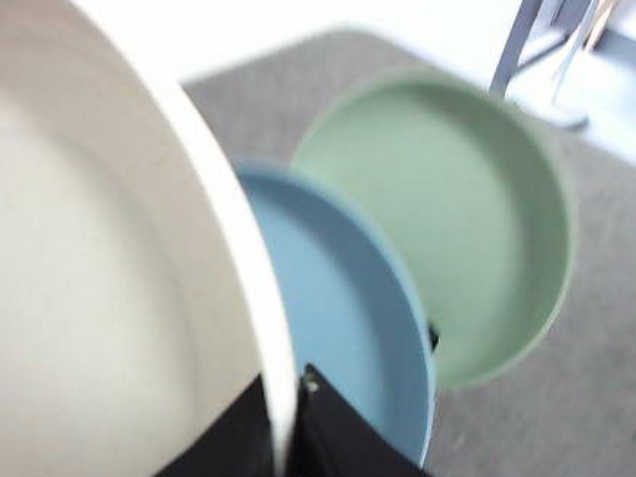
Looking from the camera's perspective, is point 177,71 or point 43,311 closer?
point 43,311

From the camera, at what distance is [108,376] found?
17.2 centimetres

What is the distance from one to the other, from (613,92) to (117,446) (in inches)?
114.21

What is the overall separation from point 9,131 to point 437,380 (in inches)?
12.98

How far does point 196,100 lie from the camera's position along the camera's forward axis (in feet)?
2.297

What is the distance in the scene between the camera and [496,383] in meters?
0.491

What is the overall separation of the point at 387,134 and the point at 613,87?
262.1 cm

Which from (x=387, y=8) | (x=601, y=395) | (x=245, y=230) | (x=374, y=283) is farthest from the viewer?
(x=387, y=8)

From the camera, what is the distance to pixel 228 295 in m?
0.145

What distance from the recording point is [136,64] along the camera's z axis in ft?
0.365

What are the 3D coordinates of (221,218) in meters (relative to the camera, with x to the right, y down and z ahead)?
(-0.015, -0.003, 0.106)

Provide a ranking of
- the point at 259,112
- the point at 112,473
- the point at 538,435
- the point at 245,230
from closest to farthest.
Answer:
1. the point at 245,230
2. the point at 112,473
3. the point at 538,435
4. the point at 259,112

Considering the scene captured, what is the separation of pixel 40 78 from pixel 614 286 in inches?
21.72

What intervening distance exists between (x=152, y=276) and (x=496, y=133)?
296 mm

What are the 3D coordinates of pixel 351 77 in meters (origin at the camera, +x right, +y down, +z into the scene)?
(0.039, -0.191, 0.799)

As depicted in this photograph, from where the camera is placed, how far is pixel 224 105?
0.704 metres

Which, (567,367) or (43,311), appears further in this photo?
(567,367)

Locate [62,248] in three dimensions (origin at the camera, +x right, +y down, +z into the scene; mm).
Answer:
(-67, 3, 172)

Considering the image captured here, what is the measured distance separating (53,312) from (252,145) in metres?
0.496

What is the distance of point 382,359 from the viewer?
0.311m

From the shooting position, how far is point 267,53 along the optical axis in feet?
2.648

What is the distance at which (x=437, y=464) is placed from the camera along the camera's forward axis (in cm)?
43.2

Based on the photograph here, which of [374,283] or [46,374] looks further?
[374,283]
